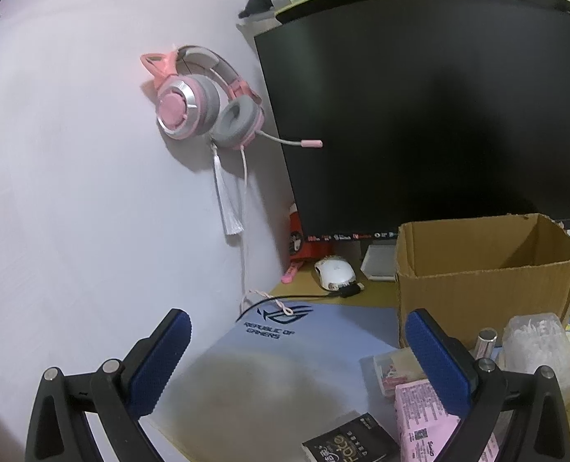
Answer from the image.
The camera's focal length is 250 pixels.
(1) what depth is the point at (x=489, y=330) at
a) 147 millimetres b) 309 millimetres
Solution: a
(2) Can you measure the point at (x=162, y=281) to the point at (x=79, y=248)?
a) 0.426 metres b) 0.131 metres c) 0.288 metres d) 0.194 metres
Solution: b
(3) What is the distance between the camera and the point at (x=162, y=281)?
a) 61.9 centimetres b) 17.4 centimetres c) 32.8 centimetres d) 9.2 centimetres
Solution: c
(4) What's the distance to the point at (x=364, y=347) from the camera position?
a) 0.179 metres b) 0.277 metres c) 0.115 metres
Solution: b
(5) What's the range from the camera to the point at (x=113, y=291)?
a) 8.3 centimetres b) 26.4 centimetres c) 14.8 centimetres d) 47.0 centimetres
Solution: b
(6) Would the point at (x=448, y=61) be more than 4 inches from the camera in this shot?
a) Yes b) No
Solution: a
